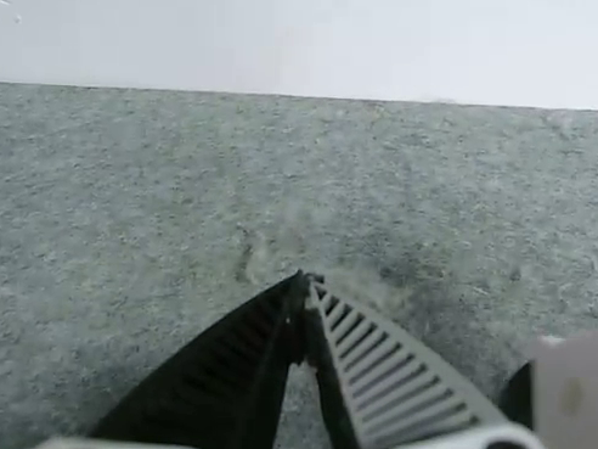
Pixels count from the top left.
If I'm looking through this camera, how far away is the surface at (349, 382)? Answer: ~9.5 cm
the depth at the surface at (141, 140)? Answer: ~40.4 cm
How far is it from the surface at (439, 371) over to the surface at (399, 119)? Answer: ~34.9 cm
Tell me the distance between the camera and the surface at (439, 371). Answer: ~9.5 cm
What's the distance from my viewpoint to the surface at (337, 306)? Answer: ~11.8 cm
Quick one: depth of the surface at (461, 332)? Answer: ~25.6 cm
Measure the straight-line distance from the surface at (141, 140) to the surface at (461, 332). Answer: ~26.5 cm
